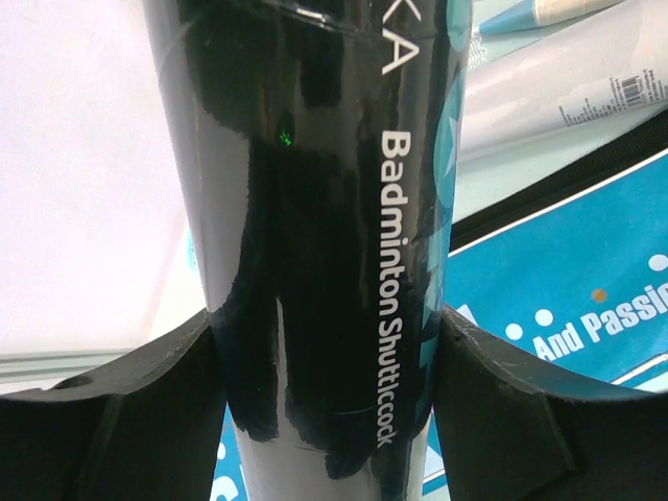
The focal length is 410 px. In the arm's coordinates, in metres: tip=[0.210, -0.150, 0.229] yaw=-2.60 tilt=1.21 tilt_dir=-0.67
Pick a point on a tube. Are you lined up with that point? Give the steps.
Tube: pixel (599, 68)
Going straight down, the gripper lands at: (527, 314)
Error right in the picture ≈ 0.071 m
Error up in the picture ≈ 0.145 m
Picture right, in the arm's axes = (cos(yaw), sin(yaw)) = (cos(-2.60), sin(-2.60)) = (-0.857, -0.516)
Picture up, in the arm's axes = (-sin(yaw), cos(yaw)) = (0.516, -0.857)
Move = error right · picture right + error up · picture up = 0.071 · (-0.857, -0.516) + 0.145 · (0.516, -0.857) = (0.014, -0.161) m
New position = tip + move = (0.210, -0.150) + (0.014, -0.161) = (0.224, -0.311) m
Length of the move = √(0.014² + (-0.161)²) = 0.162 m
Lined up (within 0.02 m)? 0.162 ≥ 0.02, so no
